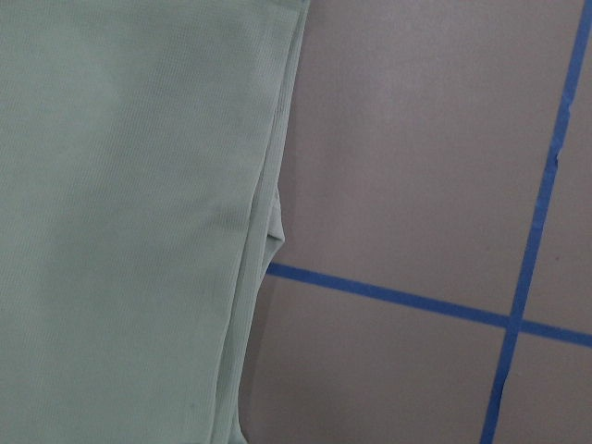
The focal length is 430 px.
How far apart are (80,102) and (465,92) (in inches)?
11.27

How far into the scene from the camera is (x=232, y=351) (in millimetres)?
312

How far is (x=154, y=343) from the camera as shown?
30.4 centimetres

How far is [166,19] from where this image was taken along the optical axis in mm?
314

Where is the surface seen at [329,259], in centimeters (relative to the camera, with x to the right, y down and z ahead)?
(2.4, 2.9, 31.9)

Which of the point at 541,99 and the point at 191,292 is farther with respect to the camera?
the point at 541,99

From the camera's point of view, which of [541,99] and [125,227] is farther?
[541,99]

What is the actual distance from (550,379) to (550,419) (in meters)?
0.031

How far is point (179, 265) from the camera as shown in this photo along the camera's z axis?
1.010 feet

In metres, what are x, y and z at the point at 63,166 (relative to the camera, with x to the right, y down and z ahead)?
(-0.168, -0.039, 0.306)

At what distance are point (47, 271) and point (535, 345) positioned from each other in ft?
1.195

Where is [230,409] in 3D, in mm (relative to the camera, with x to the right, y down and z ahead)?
(-48, 137, 311)

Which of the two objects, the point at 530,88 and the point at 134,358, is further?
the point at 530,88

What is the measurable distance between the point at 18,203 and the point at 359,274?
25.1 centimetres

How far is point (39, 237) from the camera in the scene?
30.3cm

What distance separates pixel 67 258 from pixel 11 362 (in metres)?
0.084

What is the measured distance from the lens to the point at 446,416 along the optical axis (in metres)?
0.322

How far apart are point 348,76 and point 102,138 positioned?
0.611 feet

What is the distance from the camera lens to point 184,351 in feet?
1.002

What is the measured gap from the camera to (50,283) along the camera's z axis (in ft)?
0.994

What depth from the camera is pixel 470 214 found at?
32.5 cm
